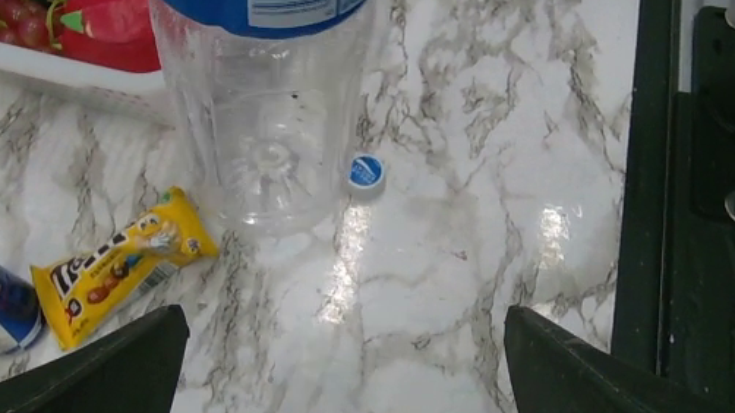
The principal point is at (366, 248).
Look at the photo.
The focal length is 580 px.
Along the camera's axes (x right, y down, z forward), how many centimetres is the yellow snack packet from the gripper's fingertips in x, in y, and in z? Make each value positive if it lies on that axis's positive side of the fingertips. -17.7, 0.7, 21.7
